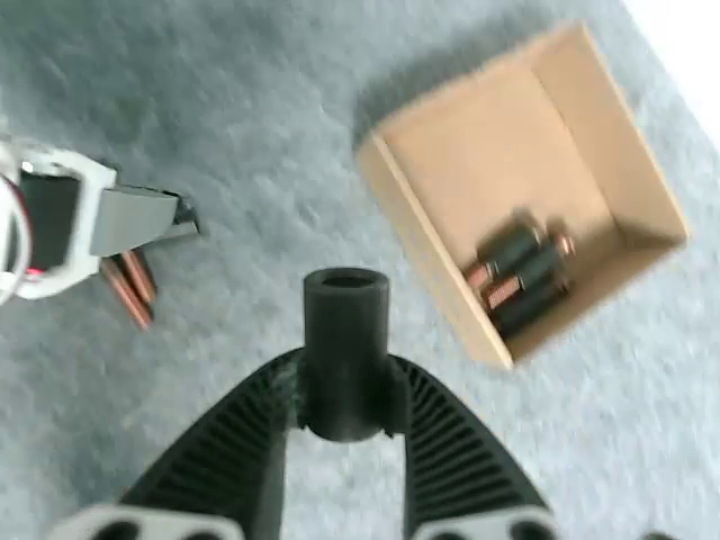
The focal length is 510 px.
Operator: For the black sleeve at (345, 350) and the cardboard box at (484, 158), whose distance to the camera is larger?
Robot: The cardboard box
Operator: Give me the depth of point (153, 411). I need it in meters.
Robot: ~0.280m
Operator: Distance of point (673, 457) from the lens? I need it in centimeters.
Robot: ~36.3cm
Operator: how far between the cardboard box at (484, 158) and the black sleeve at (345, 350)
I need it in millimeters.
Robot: ~256mm
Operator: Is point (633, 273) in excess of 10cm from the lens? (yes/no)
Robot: Yes
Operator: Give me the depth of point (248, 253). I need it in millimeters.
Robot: ~296mm
